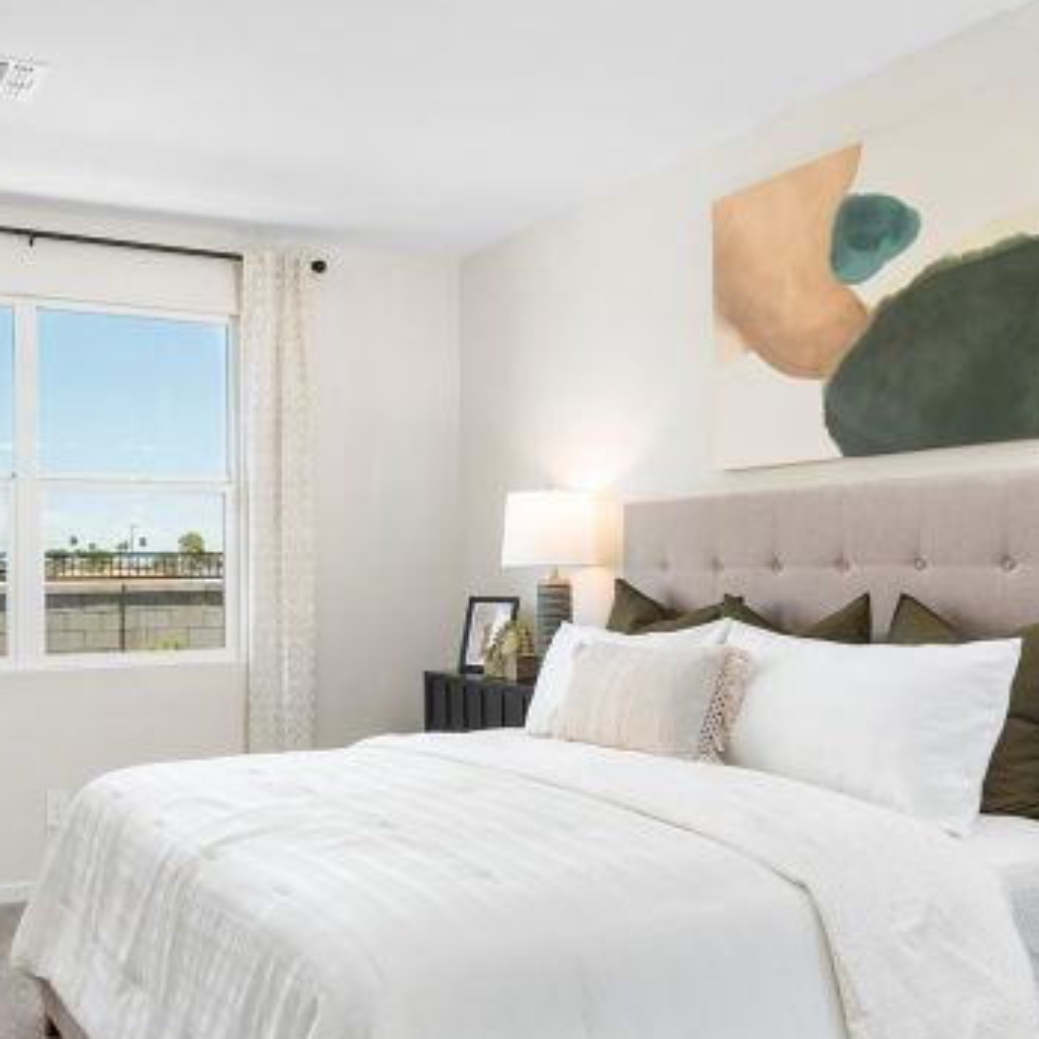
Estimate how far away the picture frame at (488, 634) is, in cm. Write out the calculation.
Edge pixels: (488, 595), (488, 675)
Physical size ≈ 33.2 cm
Apparent size = 675 - 595 = 80 px
Focal length ≈ 1240 px
Distance from the camera = focal length × physical size / apparent size = 1240 × 33.2 / 80 = 514.6 cm
